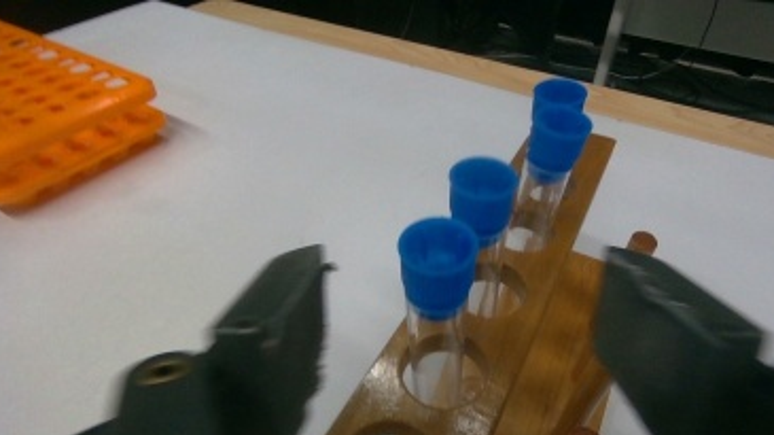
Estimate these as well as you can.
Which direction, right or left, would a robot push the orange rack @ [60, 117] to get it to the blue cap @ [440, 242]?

Right.

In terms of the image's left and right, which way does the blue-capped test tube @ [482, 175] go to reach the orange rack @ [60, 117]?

Left.

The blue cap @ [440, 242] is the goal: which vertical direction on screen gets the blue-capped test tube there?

Down.

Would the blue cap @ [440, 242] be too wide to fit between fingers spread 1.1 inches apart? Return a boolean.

False

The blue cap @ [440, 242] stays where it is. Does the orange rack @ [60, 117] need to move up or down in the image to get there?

Down.

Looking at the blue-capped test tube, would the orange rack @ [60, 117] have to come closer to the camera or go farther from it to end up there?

Closer.

